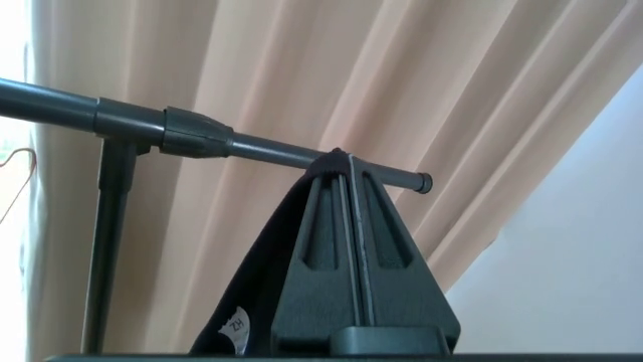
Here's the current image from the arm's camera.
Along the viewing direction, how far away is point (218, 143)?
The depth is 239 mm.

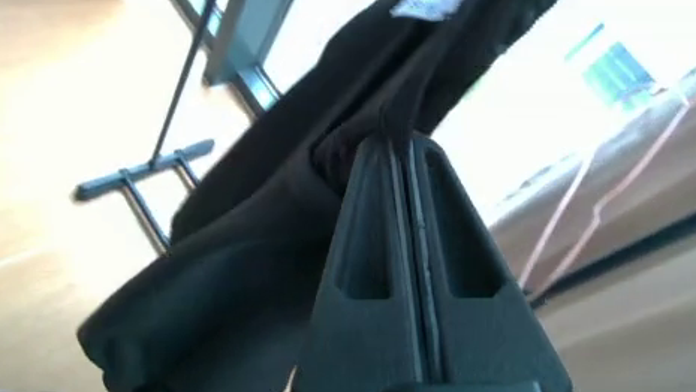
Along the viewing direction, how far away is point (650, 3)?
The depth is 758 mm.

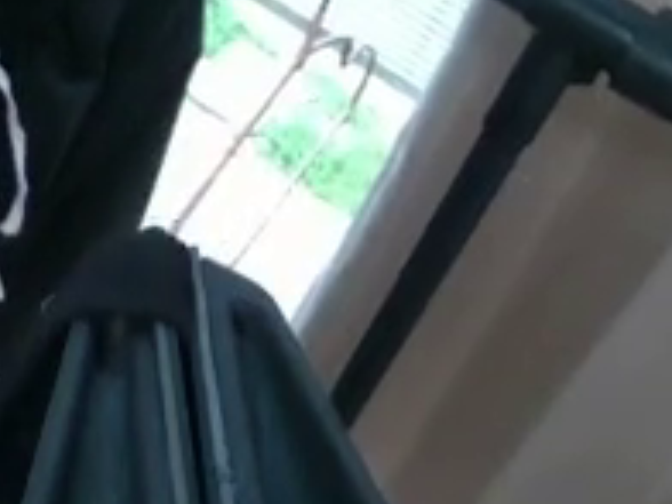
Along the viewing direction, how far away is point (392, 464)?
The depth is 866 mm.

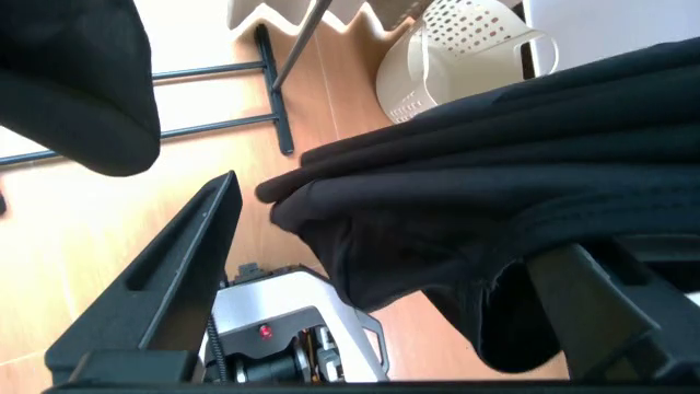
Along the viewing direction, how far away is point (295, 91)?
The depth is 1121 mm.

